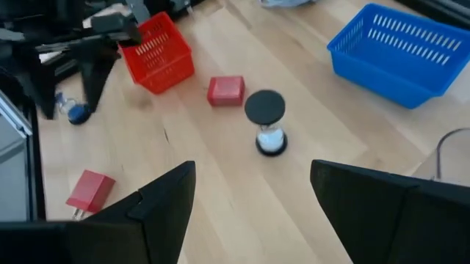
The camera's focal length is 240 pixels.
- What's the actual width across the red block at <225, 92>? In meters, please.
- Roughly 0.060 m
